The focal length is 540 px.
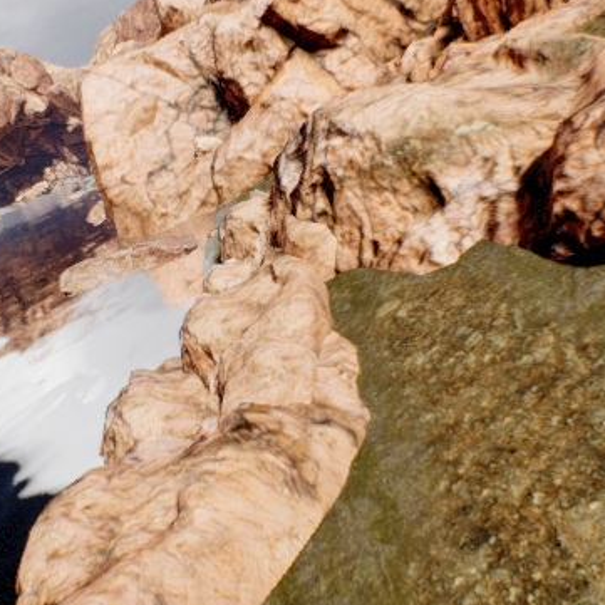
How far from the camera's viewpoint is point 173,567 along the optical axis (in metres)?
11.8

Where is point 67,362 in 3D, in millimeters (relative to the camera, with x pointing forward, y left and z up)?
(33678, 15342, -3849)

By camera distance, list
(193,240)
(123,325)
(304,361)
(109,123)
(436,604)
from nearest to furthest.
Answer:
(436,604) < (304,361) < (123,325) < (193,240) < (109,123)

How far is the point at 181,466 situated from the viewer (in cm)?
1578

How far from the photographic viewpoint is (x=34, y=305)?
47473 mm

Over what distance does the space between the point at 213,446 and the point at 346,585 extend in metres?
4.39

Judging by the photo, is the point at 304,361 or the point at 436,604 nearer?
the point at 436,604

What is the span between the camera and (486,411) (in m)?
15.6

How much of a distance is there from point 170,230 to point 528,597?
49455 mm

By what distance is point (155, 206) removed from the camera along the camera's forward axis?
56.9 m

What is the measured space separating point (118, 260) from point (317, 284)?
27.3m

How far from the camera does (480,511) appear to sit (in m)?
13.5

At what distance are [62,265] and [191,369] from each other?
129 feet

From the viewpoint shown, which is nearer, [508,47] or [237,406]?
[237,406]

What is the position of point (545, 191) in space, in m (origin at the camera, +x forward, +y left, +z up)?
(19.45, -8.06, 3.93)

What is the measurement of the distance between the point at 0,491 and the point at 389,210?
70.7 ft

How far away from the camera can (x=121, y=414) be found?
2260 cm

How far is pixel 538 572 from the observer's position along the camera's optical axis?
11.9 metres

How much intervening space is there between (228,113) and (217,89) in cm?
333

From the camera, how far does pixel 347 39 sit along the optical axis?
186 ft

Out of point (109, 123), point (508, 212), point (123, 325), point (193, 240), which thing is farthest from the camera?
point (109, 123)

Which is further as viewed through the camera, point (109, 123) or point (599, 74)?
point (109, 123)

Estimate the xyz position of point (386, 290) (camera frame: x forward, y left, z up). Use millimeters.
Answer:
(23061, -3252, 652)
